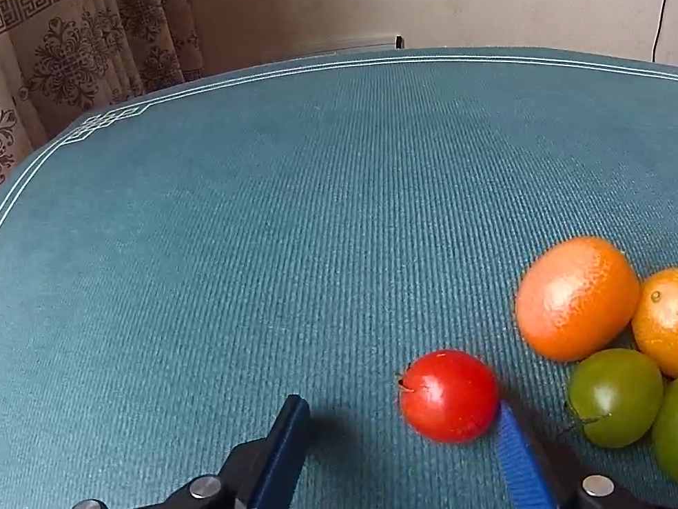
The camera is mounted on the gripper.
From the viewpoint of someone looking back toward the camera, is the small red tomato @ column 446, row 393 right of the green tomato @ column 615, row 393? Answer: yes
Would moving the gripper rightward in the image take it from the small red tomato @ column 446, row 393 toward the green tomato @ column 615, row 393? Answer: yes
